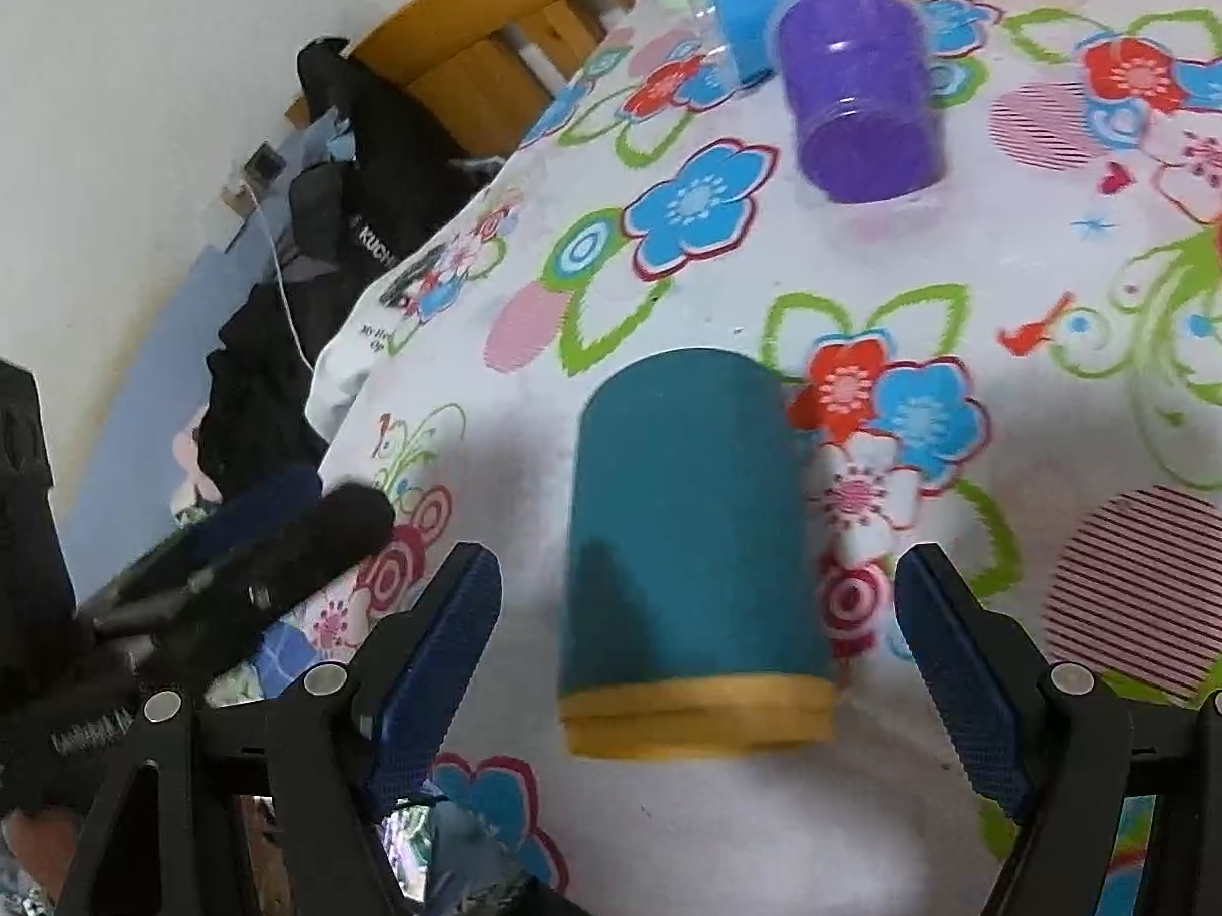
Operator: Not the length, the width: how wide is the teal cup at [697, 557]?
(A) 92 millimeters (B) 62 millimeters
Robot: B
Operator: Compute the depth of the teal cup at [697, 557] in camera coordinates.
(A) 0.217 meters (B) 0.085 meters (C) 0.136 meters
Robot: C
